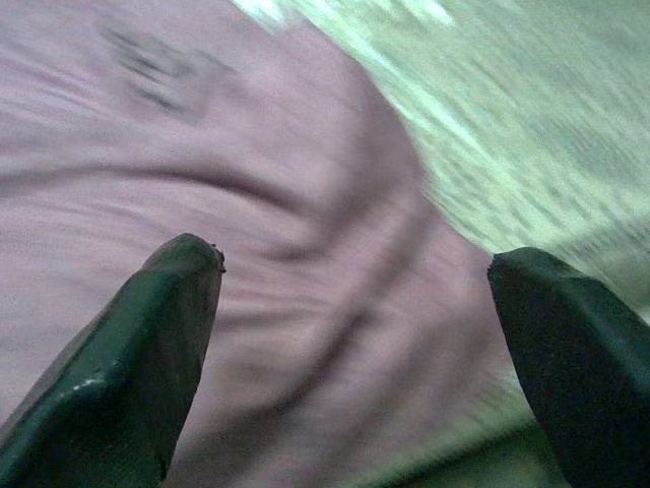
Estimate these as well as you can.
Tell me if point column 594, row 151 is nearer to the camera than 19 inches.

yes

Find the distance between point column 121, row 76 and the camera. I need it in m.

approx. 0.253 metres

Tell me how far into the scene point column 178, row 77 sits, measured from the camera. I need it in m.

approx. 0.252 metres

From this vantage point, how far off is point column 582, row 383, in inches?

approx. 2.6 inches

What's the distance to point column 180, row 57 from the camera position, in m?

approx. 0.274 metres

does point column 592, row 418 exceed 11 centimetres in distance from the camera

no

